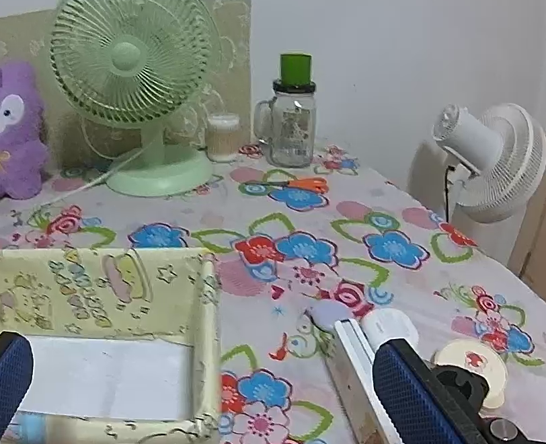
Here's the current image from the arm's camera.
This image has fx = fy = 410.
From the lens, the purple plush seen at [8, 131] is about 51.1 cm away.
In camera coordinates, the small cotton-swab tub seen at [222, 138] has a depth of 69.2 cm.
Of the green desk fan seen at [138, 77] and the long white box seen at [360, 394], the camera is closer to the long white box.
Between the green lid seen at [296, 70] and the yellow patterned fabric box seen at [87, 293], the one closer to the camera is the yellow patterned fabric box.
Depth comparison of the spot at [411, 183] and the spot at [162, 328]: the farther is the spot at [411, 183].
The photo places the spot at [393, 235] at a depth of 52.0 cm.
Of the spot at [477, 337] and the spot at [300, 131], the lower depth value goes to the spot at [477, 337].
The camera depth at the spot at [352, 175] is 68.2 cm.
